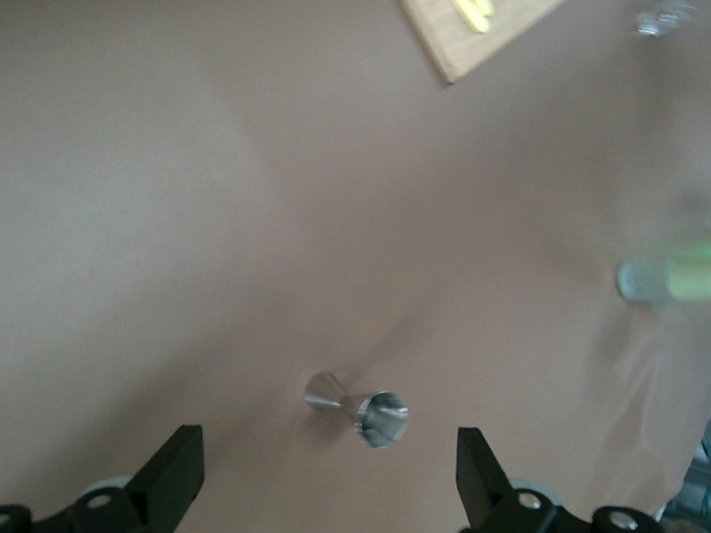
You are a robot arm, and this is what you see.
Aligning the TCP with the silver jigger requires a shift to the right.
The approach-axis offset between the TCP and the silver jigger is 22.7 cm.
